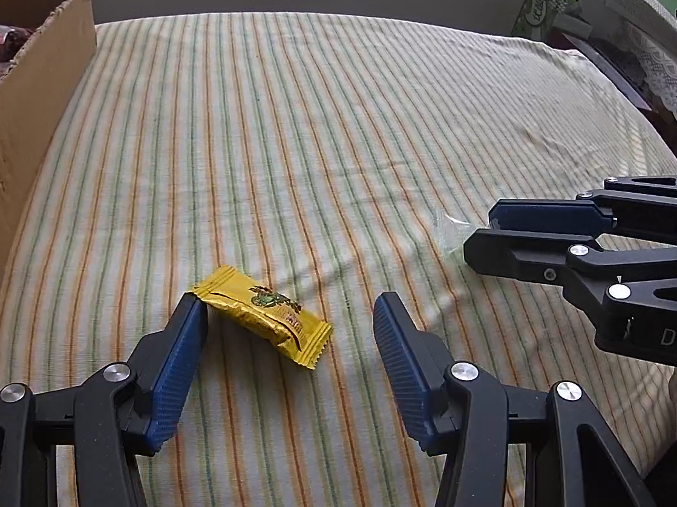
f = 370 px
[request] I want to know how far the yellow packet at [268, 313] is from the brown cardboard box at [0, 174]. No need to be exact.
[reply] Around 12 cm.
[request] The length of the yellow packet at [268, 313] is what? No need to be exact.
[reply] Around 4 cm.
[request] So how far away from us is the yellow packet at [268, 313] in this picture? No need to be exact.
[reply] Around 11 cm.
